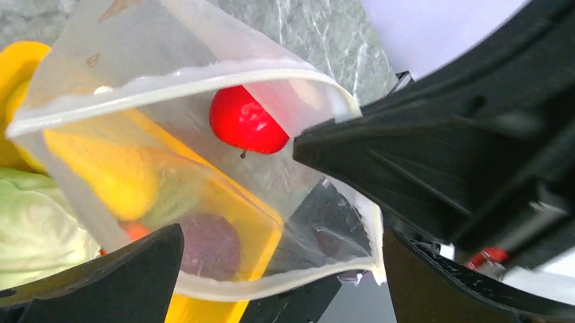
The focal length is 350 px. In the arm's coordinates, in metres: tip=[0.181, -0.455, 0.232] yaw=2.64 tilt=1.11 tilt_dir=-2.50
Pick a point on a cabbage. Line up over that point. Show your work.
Cabbage: pixel (25, 239)
Where the gripper would land: (138, 222)
Gap right in the picture ≈ -0.085 m
Gap up in the picture ≈ -0.008 m
Picture right, in the arm's axes = (cos(yaw), sin(yaw)) = (cos(2.64), sin(2.64)) = (-0.877, 0.481)
Picture up, in the arm's axes = (-sin(yaw), cos(yaw)) = (-0.481, -0.877)
Move = gap right · picture right + gap up · picture up = -0.085 · (-0.877, 0.481) + (-0.008) · (-0.481, -0.877) = (0.078, -0.034) m
New position = tip + move = (0.181, -0.455) + (0.078, -0.034) = (0.259, -0.489) m
Length of the move = √(0.078² + (-0.034)²) = 0.085 m
Lined up before the move (within 0.02 m)? 0.085 ≥ 0.02, so no
